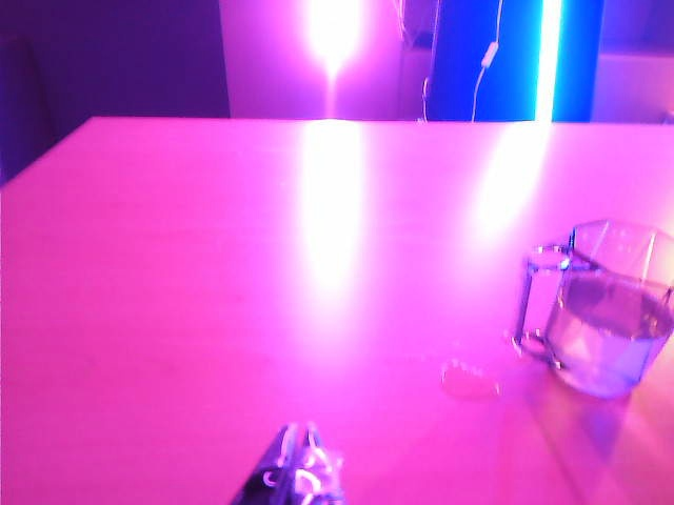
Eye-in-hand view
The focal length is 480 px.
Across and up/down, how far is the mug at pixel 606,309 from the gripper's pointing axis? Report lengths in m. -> 0.168m right, 0.095m down.
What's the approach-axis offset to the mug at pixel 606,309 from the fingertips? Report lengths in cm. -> 18.0cm.
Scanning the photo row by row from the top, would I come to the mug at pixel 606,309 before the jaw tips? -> Yes.
